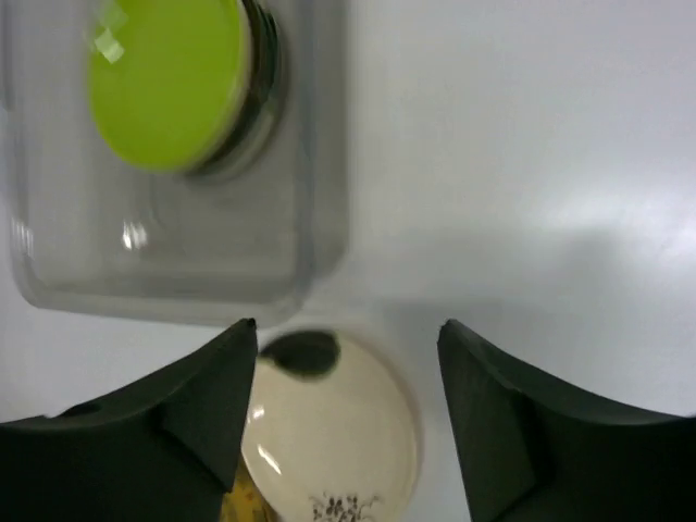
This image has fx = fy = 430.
Which lateral direction should the end effector move to line up with the cream plate @ (330, 445)? -> Left.
To reach the cream plate @ (330, 445), does the lime green plate @ (170, 60) need to go left or right, judging by the image? -> Right.
In image coordinates, must the lime green plate @ (170, 60) move up or down to reach the cream plate @ (330, 445)? -> Down.
